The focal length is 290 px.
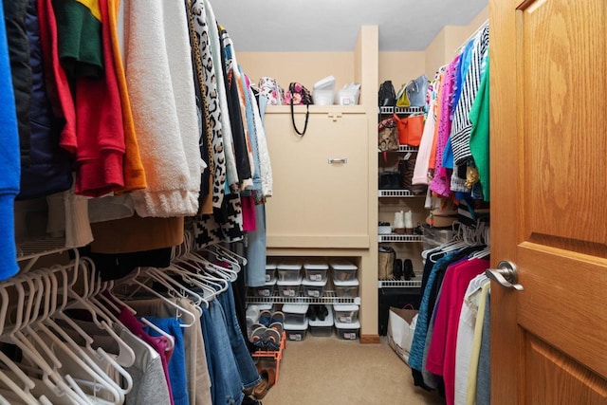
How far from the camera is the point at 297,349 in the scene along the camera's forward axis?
6.77 feet

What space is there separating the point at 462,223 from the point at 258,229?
1.21 m

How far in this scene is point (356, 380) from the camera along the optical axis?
5.66ft

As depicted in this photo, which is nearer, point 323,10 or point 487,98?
point 487,98

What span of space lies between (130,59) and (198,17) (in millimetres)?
449

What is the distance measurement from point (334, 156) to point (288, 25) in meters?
1.04

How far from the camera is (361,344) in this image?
212 centimetres

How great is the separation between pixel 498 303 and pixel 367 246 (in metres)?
1.29

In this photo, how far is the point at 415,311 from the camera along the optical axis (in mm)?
2027

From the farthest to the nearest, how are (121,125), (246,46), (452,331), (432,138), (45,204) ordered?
(246,46) → (432,138) → (452,331) → (45,204) → (121,125)

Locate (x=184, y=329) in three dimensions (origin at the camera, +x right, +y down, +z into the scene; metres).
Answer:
(-0.37, 0.40, 0.92)

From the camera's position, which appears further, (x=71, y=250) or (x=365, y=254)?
(x=365, y=254)

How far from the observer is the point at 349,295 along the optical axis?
223 centimetres

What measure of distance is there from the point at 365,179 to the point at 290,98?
2.64ft

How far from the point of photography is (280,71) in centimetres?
258

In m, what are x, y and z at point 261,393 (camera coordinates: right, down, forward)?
(-0.23, 1.03, 1.58)

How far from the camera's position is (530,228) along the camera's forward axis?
0.71 metres

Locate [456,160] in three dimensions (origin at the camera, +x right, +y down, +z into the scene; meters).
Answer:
(0.59, -0.16, 1.13)

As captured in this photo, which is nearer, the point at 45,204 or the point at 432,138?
the point at 45,204

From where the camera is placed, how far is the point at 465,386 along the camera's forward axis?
44.8 inches

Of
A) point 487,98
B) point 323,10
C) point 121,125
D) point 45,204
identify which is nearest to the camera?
point 121,125

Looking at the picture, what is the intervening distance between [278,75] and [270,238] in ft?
4.77

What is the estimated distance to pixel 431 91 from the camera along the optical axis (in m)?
1.71
